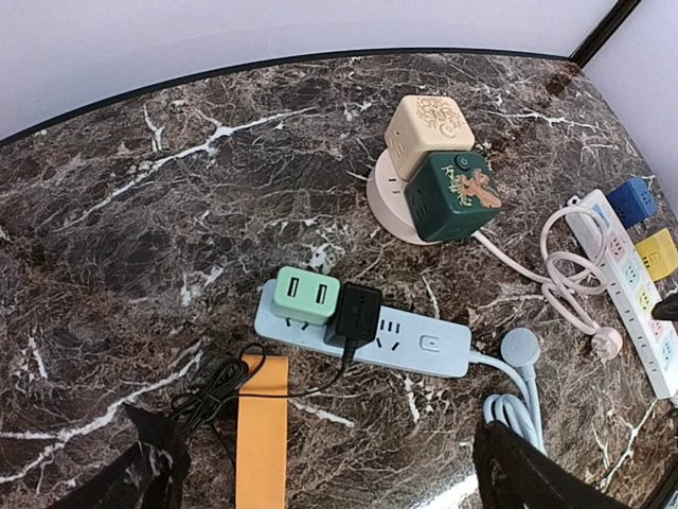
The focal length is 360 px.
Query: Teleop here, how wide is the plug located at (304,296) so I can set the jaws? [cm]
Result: 3.8 centimetres.
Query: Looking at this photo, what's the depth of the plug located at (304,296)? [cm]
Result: 22.3 centimetres.
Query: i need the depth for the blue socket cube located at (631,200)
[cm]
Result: 37.7 centimetres.
